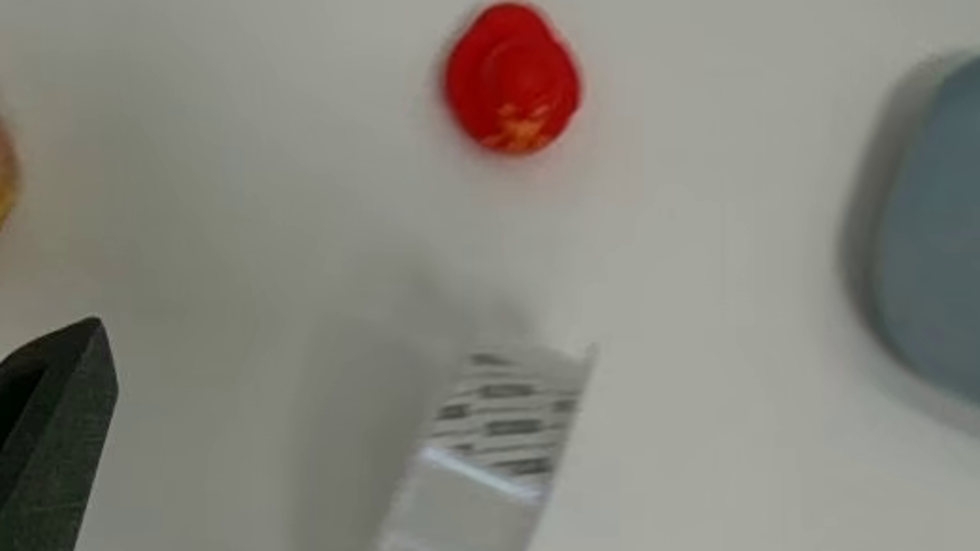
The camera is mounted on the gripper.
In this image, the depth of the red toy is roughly 16 in.
